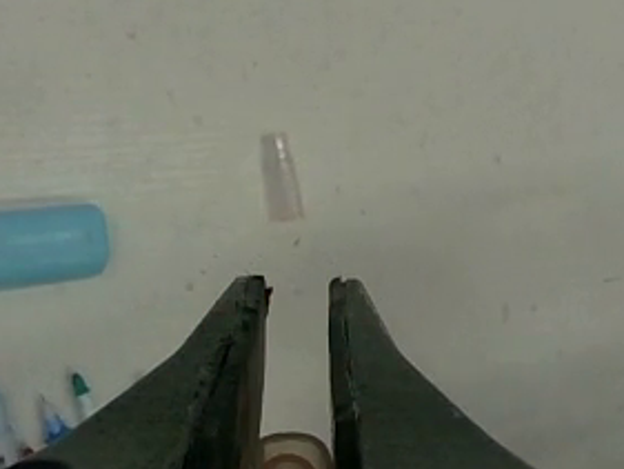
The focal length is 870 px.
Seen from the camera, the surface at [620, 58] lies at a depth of 16 in.
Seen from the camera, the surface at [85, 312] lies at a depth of 12 in.
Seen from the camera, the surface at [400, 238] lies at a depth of 14 in.
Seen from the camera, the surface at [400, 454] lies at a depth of 3 in.
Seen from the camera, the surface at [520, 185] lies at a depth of 15 in.
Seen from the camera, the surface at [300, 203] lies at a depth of 13 in.
